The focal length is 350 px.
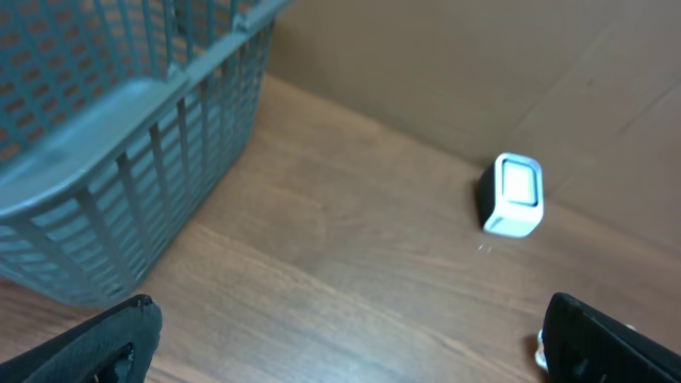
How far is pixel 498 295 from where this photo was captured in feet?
1.755

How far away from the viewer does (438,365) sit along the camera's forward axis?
17.65 inches

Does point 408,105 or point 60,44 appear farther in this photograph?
point 408,105

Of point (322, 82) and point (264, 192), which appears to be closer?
point (264, 192)

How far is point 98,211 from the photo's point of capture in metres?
0.250

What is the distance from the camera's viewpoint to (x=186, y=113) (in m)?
0.314

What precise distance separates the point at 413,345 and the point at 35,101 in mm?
587

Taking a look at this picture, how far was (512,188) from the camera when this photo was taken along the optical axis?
0.582 metres

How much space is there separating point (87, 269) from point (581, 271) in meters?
0.717

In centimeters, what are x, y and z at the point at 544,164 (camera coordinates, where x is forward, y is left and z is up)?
(65.8, -38.7, 5.5)

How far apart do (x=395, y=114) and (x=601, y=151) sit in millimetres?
373

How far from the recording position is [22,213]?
177 millimetres

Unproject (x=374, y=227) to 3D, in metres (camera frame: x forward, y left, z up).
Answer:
(0.556, -0.051, -0.055)

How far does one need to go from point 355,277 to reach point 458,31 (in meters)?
0.419

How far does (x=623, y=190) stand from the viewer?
0.637 meters

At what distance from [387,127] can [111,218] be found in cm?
54.6

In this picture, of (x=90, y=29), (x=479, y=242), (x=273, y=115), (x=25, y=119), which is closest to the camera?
(x=25, y=119)

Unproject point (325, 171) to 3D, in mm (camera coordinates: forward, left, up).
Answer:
(601, 30, 37)

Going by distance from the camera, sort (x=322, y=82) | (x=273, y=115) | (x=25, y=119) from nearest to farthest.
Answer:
1. (x=25, y=119)
2. (x=273, y=115)
3. (x=322, y=82)

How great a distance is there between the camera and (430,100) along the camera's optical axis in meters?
0.652

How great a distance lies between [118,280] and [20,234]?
15.2 centimetres

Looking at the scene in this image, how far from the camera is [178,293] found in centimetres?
42.6

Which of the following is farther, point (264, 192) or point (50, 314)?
point (264, 192)
